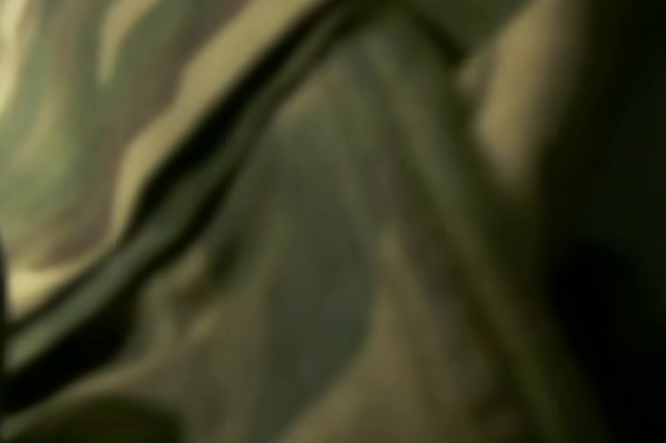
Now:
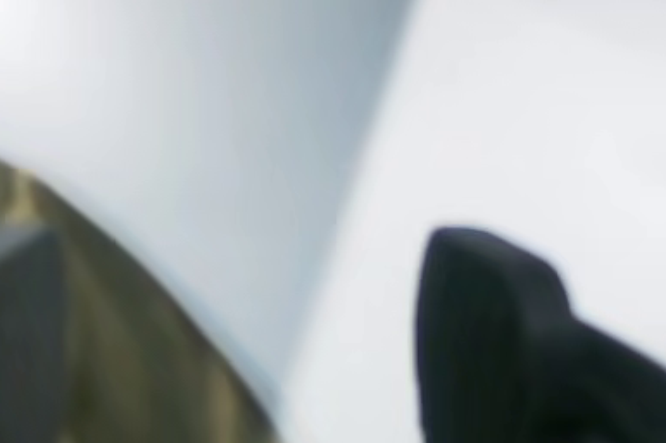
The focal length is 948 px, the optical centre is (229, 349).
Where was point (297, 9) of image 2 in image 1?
out of view
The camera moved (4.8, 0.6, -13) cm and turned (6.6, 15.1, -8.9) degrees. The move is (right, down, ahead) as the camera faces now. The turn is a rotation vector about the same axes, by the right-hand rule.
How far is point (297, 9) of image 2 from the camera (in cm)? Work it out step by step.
In image 1: out of view, so can't triangulate
Estimated depth ≈ 26.6 cm
